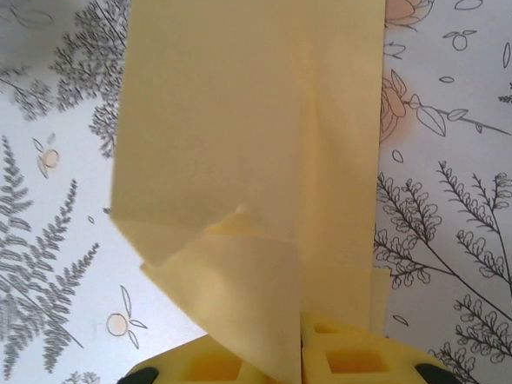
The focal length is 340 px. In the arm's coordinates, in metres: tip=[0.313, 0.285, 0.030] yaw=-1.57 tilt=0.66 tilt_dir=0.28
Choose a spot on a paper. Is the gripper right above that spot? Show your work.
Paper: pixel (248, 147)
Where the gripper would land: (285, 327)
Error right in the picture ~ -0.014 m
Error up in the picture ~ 0.058 m
Picture right, in the arm's axes = (cos(yaw), sin(yaw)) = (cos(-1.57), sin(-1.57)) = (0.001, -1.000)
Picture up, in the arm's axes = (-sin(yaw), cos(yaw)) = (1.000, 0.001)
Move = error right * picture right + error up * picture up = -0.014 * (0.001, -1.000) + 0.058 * (1.000, 0.001) = (0.058, 0.014) m
New position = tip + move = (0.313, 0.285) + (0.058, 0.014) = (0.371, 0.299) m
Distance to move = sqrt(0.058**2 + 0.014**2) = 0.060 m
Lined up (within 0.02 m)? 0.060 >= 0.02, so no
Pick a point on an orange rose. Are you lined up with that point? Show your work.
Orange rose: pixel (408, 7)
Where the gripper would land: (285, 327)
Error right in the picture ~ 0.044 m
Error up in the picture ~ 0.103 m
Picture right, in the arm's axes = (cos(yaw), sin(yaw)) = (cos(-1.57), sin(-1.57)) = (0.001, -1.000)
Picture up, in the arm's axes = (-sin(yaw), cos(yaw)) = (1.000, 0.001)
Move = error right * picture right + error up * picture up = 0.044 * (0.001, -1.000) + 0.103 * (1.000, 0.001) = (0.103, -0.044) m
New position = tip + move = (0.313, 0.285) + (0.103, -0.044) = (0.416, 0.241) m
Distance to move = sqrt(0.103**2 + (-0.044)**2) = 0.112 m
Lined up (within 0.02 m)? 0.112 >= 0.02, so no
